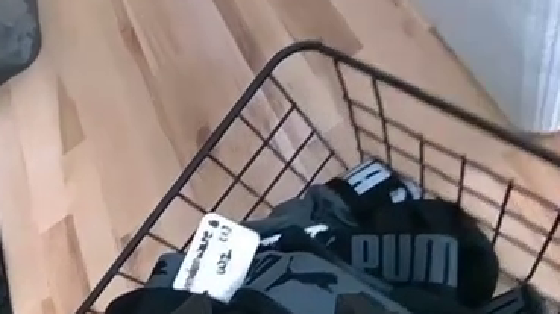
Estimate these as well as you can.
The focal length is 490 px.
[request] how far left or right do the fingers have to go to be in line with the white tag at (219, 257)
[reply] Left by 20 mm
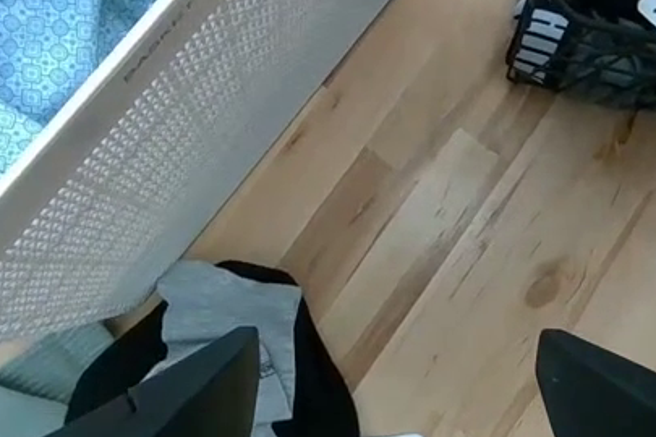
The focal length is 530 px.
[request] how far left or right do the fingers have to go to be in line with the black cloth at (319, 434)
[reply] Left by 29 mm
